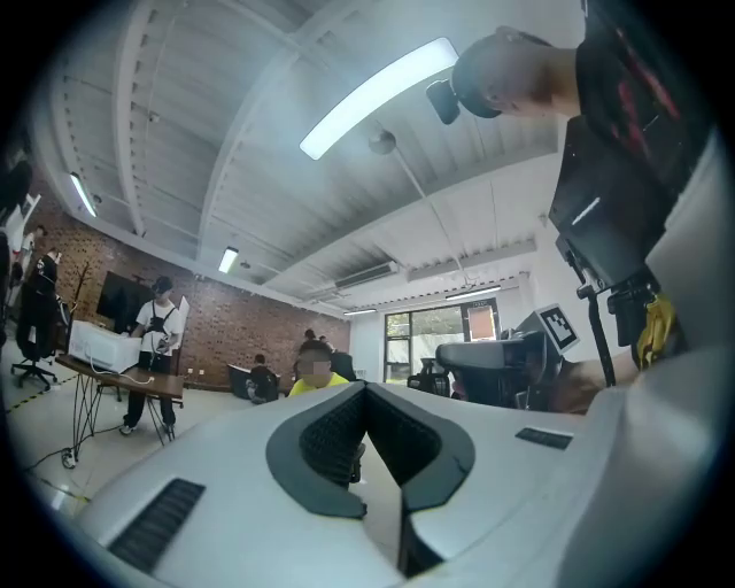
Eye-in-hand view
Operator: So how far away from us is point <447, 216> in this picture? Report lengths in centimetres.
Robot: 208.4 cm.
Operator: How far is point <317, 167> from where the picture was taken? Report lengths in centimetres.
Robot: 150.8 cm.
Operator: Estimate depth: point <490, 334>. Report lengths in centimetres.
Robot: 384.9 cm.
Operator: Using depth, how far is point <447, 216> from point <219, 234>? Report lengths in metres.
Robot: 3.670 m.
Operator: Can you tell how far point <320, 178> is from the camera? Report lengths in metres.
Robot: 1.643 m.
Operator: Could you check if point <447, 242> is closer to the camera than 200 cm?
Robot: Nope.
